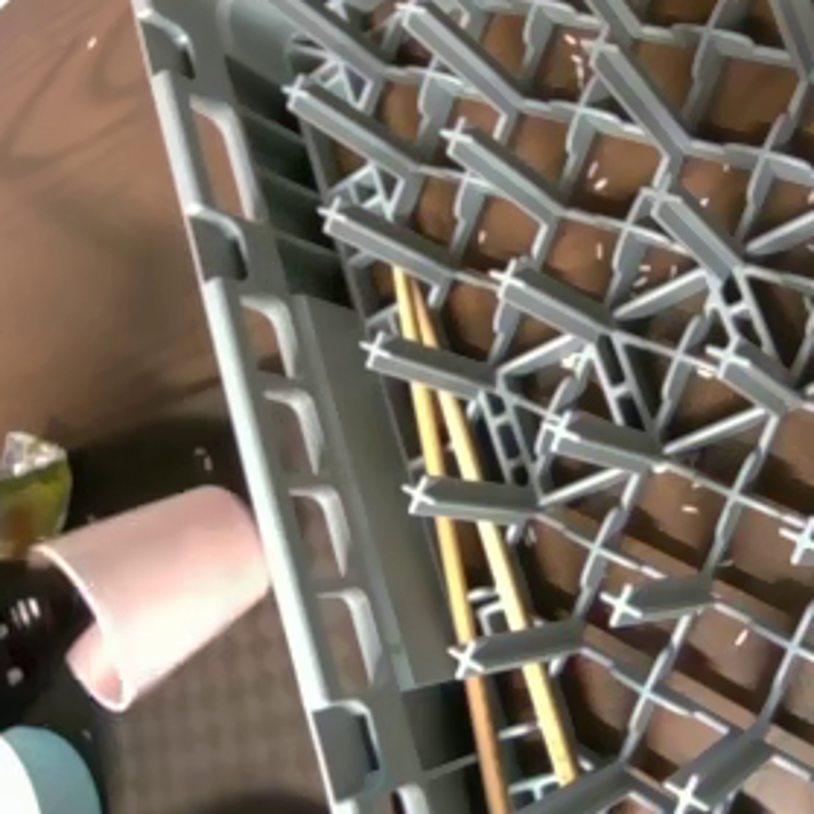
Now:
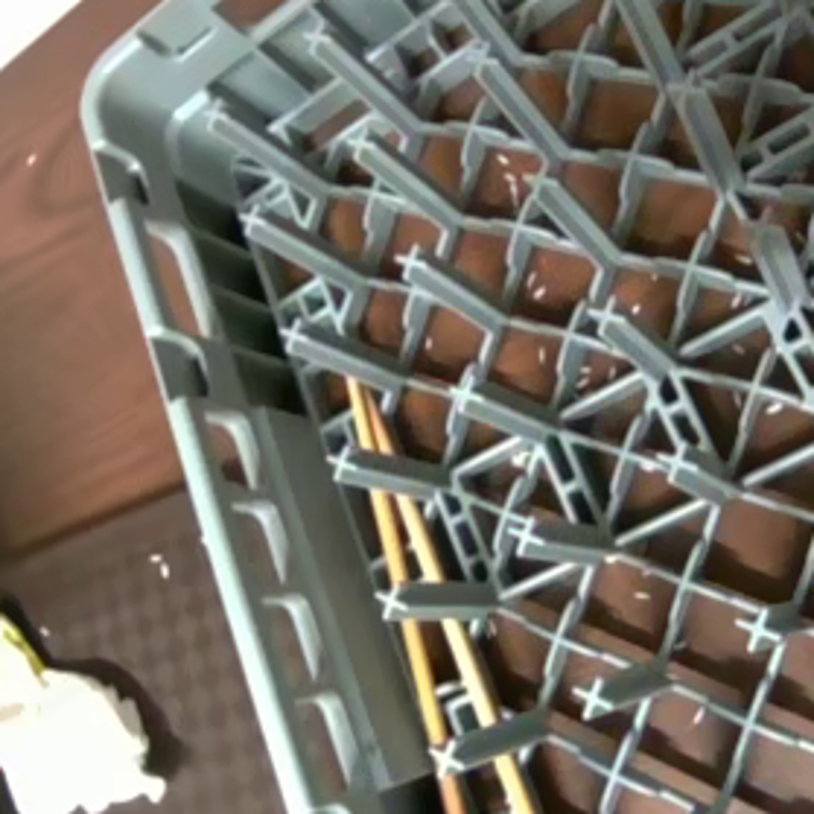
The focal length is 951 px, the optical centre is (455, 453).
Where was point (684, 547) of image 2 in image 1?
[737, 458]
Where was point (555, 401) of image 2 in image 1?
[610, 298]
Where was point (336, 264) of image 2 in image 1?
[388, 148]
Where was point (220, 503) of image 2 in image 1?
[251, 389]
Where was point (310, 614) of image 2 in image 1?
[341, 508]
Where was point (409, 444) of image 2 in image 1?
[456, 341]
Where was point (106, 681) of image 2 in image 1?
hidden
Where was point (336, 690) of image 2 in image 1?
[363, 586]
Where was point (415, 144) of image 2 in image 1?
[478, 21]
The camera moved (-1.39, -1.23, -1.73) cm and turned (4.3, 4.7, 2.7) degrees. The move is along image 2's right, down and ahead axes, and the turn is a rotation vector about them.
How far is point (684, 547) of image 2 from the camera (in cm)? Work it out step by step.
Match in image 1: (737, 458)
Lens distortion: small
Corrected for the turn = (737, 458) rotated by (-4.3, -4.7, -2.7) degrees = (656, 517)
Disparity in y = 517 - 547 = -30 px
Pixels from centre = 517 - 453 = 64 px
Depth = (focal length · move down - pixels from centre · move ahead) / disparity = (951 · (-1.23) - 64 · (-1.73)) / (-30) = (-1169.73 - (-110.72)) / (-30) = -1059.01 / (-30) = 35.3 cm
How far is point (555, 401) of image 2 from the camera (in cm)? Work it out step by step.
Match in image 1: (610, 298)
Lens distortion: small
Corrected for the turn = (610, 298) rotated by (-4.3, -4.7, -2.7) degrees = (524, 367)
Disparity in y = 367 - 401 = -34 px
Pixels from centre = 367 - 453 = -86 px
Depth = (focal length · move down - pixels from centre · move ahead) / disparity = (951 · (-1.23) - (-86) · (-1.73)) / (-34) = (-1169.73 - 148.78) / (-34) = -1318.51 / (-34) = 38.8 cm
